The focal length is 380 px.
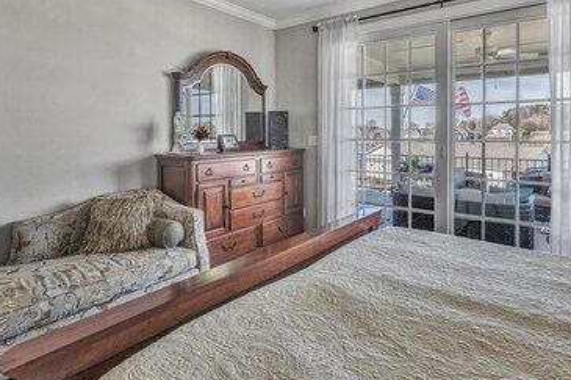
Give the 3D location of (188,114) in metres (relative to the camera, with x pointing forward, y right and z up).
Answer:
(3.56, -0.89, 0.72)

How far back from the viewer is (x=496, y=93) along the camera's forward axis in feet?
9.99

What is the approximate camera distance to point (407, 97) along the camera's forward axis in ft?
11.7

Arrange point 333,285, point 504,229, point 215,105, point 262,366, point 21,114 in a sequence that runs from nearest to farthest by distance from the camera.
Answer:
point 262,366
point 333,285
point 21,114
point 504,229
point 215,105

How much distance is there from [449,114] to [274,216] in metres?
1.94

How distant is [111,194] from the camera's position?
3.05 metres

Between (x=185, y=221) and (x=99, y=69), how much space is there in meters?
1.38

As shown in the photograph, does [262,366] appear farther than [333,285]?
No

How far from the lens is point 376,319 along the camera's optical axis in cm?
120

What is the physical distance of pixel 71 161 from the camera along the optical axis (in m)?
2.89

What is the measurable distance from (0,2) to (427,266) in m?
3.01

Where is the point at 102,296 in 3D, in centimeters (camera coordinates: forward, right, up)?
(231, -104, -59)

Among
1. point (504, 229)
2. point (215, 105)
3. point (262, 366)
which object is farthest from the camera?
point (215, 105)

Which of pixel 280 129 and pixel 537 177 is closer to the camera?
pixel 537 177

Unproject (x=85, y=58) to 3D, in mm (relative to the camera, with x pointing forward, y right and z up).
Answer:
(2898, -1510, 1012)

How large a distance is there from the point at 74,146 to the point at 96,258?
3.07 ft

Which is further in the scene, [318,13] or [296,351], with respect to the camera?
[318,13]

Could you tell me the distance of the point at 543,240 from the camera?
3.00 metres

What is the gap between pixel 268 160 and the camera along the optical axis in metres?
3.82

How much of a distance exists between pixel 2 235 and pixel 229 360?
2.34 metres

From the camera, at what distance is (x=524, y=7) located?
2857 mm

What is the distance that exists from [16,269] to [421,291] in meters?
2.22

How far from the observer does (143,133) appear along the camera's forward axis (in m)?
3.32
